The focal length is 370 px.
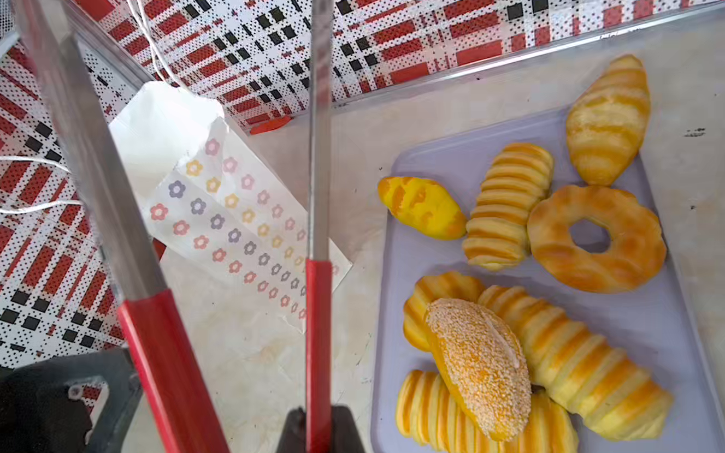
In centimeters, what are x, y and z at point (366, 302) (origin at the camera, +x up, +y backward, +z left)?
(-8.9, -46.4, -0.3)

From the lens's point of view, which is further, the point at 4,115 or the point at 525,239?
the point at 4,115

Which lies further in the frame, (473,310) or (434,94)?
(434,94)

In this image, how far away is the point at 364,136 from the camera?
614 mm

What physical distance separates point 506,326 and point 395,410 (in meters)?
0.129

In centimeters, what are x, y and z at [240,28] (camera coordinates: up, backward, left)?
(32.6, -62.7, 21.7)

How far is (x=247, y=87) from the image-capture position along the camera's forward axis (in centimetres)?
74.7

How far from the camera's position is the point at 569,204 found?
37.3cm

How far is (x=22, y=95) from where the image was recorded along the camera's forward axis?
1.865 ft

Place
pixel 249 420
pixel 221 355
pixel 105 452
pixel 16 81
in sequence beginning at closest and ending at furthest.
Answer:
pixel 105 452
pixel 249 420
pixel 221 355
pixel 16 81

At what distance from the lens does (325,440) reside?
0.236 feet

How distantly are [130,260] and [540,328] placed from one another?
32.5 centimetres

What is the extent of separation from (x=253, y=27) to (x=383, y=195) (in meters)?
0.386

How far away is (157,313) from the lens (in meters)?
0.074

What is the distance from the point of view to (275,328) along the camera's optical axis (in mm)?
505

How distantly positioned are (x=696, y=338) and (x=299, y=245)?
0.350m

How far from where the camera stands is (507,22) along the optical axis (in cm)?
56.5

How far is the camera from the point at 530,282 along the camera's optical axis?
39.1cm

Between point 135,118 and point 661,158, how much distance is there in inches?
22.66

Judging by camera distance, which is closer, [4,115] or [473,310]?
[473,310]

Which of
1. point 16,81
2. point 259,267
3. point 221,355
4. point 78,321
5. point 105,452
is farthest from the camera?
point 78,321

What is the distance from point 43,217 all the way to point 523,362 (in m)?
0.760

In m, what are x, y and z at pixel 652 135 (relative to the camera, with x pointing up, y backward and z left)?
(0.088, -0.418, -0.294)
